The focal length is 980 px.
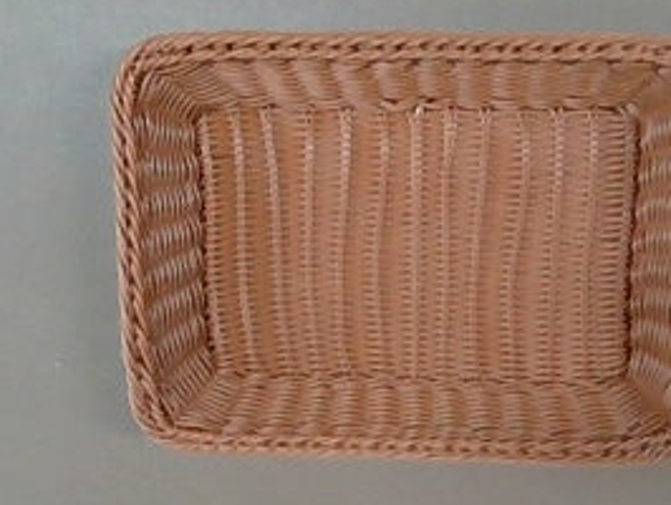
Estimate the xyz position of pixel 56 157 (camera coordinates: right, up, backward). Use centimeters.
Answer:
(-17.8, 5.9, -65.1)

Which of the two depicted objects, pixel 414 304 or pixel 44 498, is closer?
pixel 414 304

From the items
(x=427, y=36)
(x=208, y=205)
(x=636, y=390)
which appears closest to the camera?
(x=427, y=36)

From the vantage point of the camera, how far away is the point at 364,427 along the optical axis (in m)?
0.590

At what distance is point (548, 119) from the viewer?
1.991 ft

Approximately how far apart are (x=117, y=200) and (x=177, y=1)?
13.6cm

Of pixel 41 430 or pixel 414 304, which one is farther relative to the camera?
pixel 41 430

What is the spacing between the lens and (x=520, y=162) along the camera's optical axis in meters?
0.612

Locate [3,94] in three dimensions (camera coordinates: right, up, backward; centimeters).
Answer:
(-21.0, 9.9, -65.0)

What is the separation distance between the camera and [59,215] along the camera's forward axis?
654 mm

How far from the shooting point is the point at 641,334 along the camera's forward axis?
601mm

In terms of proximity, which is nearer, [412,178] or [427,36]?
[427,36]

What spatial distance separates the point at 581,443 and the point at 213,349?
0.807 ft

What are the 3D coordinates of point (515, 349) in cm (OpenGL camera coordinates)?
(11.7, -6.3, -62.5)

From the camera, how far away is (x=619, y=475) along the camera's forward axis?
0.626 metres

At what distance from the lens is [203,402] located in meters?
0.623

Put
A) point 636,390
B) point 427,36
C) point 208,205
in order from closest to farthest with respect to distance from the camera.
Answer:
point 427,36 < point 636,390 < point 208,205

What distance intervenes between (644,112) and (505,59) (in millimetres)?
100

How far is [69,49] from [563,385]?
381mm

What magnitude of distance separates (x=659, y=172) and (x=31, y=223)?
401 mm

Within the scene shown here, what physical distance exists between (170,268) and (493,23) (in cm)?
24.9

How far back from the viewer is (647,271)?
59.8cm

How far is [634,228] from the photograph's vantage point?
24.00 inches
